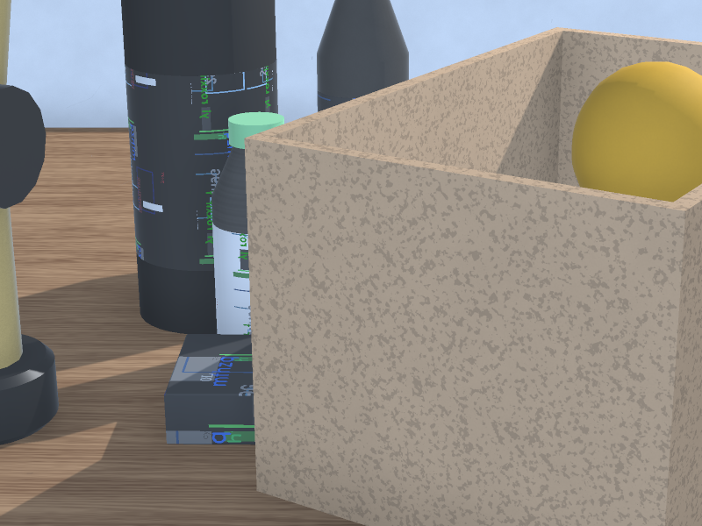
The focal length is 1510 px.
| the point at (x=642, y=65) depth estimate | 0.748 m |
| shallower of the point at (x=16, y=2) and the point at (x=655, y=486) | the point at (x=655, y=486) |
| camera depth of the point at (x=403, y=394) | 0.641 m |
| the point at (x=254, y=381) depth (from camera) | 0.687 m |
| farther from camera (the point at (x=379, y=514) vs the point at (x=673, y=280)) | the point at (x=379, y=514) |
